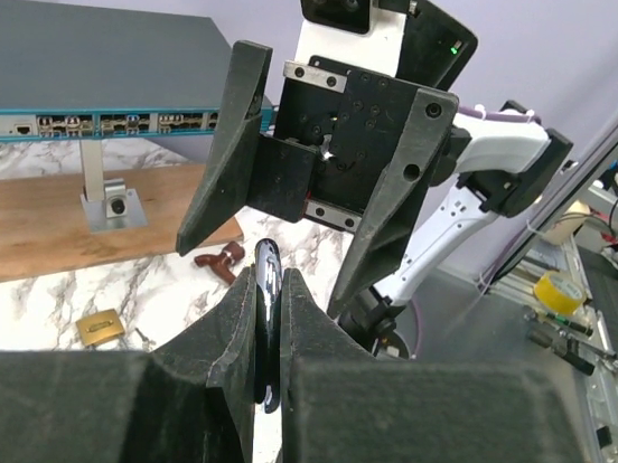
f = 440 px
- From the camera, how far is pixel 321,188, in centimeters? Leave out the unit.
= 27.5
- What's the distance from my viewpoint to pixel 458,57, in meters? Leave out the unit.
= 0.297
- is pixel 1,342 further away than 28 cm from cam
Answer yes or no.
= Yes
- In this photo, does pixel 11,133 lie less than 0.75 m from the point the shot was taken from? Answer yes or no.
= Yes
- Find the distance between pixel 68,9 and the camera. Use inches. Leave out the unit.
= 25.1
